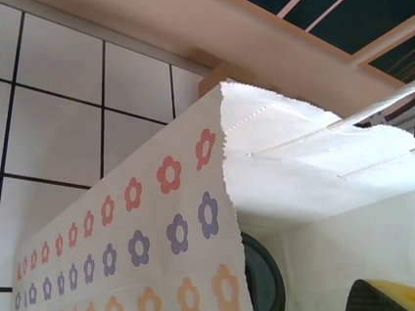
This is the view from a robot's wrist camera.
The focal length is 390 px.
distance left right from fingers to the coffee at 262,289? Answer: Right 75mm
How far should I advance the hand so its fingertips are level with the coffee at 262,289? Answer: Around 136mm
